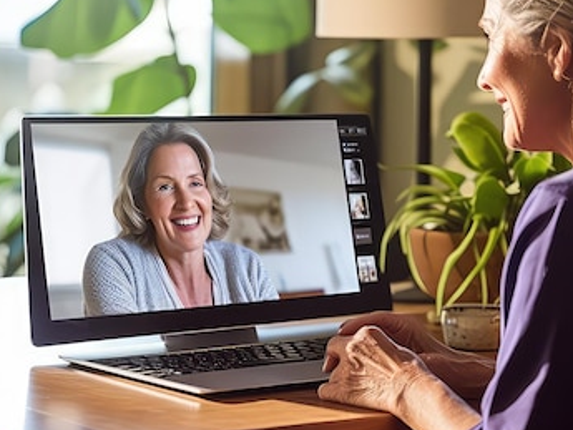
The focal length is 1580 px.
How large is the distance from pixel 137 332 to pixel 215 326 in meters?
0.12

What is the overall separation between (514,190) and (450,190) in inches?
15.1

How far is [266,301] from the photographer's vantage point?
2164 millimetres

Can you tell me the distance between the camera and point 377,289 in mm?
2261

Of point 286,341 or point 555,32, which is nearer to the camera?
point 555,32

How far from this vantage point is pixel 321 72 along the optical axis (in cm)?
371

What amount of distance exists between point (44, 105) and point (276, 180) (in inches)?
55.7

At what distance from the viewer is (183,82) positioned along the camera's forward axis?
3.47 meters

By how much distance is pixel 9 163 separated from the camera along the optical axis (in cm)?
335

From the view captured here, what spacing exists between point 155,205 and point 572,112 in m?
0.61

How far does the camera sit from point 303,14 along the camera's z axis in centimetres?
366

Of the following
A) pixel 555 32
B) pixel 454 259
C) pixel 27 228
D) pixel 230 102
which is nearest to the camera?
pixel 555 32

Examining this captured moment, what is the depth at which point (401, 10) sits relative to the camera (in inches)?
109

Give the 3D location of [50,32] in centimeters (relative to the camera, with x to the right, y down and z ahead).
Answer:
(-49, -38, 332)

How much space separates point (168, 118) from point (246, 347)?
1.06ft

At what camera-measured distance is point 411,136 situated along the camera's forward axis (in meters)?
3.78

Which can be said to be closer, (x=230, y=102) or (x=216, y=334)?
(x=216, y=334)

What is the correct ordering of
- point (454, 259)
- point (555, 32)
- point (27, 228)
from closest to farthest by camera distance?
point (555, 32)
point (27, 228)
point (454, 259)

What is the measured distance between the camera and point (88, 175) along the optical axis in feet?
6.75

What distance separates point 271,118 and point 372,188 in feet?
0.62

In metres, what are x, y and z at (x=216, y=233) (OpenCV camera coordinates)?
(-0.09, 0.02, 2.11)

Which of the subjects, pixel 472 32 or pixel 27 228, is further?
pixel 472 32

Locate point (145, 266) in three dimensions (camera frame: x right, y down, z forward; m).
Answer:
(-0.18, 0.07, 2.07)
